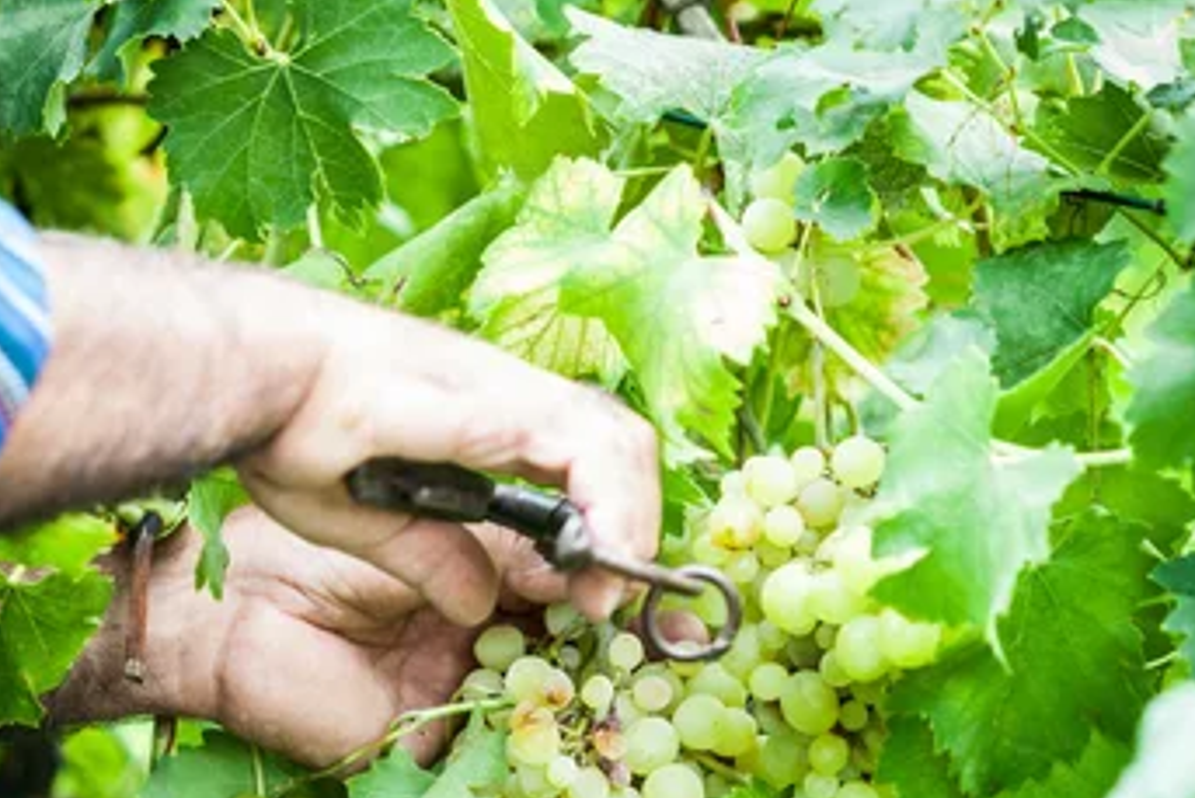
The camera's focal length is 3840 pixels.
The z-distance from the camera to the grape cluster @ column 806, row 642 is 44.2 inches.
